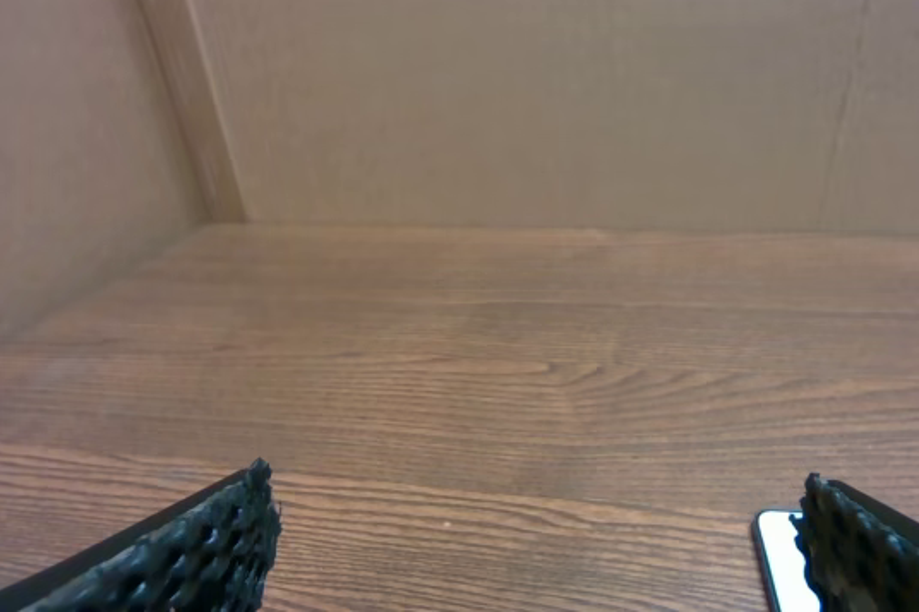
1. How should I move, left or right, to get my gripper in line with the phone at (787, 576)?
Right, as far as I can tell.
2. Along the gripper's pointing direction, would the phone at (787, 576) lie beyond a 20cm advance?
nope
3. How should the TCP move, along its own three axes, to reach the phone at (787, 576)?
The gripper should go 11.3cm to the right, 15.1cm down and 10.2cm forward.
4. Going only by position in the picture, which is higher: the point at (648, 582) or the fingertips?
In the picture, the fingertips appear higher than the point at (648, 582).
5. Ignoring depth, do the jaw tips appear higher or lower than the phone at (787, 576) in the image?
In the image, the jaw tips appear higher than the phone at (787, 576).
